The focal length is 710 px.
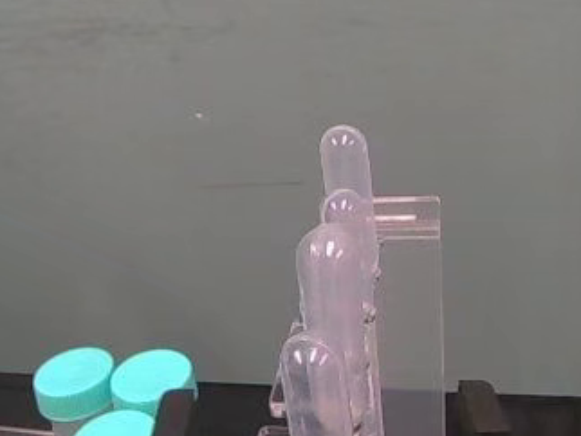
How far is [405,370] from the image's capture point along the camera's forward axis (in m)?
0.196

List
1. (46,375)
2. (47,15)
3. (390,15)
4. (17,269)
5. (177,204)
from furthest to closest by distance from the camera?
1. (17,269)
2. (177,204)
3. (47,15)
4. (390,15)
5. (46,375)

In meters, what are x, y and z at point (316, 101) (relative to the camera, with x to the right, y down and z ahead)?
(0.028, -0.125, 0.751)

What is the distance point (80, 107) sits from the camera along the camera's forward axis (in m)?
0.806

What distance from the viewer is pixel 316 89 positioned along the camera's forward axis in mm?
744

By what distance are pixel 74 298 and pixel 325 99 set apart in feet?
1.459

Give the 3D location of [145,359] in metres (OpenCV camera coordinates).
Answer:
(-0.061, 0.059, 0.306)

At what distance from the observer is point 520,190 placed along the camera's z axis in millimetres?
758

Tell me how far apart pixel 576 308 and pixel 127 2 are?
0.608 m

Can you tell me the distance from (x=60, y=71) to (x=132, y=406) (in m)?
0.593

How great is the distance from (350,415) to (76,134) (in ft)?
2.419

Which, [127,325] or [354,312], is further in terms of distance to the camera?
[127,325]

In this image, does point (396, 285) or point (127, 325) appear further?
point (127, 325)

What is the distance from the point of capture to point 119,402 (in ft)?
0.941

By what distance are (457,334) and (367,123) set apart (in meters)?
0.295

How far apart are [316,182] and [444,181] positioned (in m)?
0.141

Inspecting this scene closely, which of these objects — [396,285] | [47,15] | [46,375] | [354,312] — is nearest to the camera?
[354,312]

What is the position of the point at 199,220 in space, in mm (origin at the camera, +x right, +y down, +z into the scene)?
(-108, 2, 851)

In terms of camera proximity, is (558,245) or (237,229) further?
(237,229)

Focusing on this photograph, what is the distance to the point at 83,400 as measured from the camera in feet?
0.960

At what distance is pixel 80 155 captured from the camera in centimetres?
83.8

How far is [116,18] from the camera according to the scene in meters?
0.747

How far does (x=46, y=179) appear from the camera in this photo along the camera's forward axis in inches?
33.99
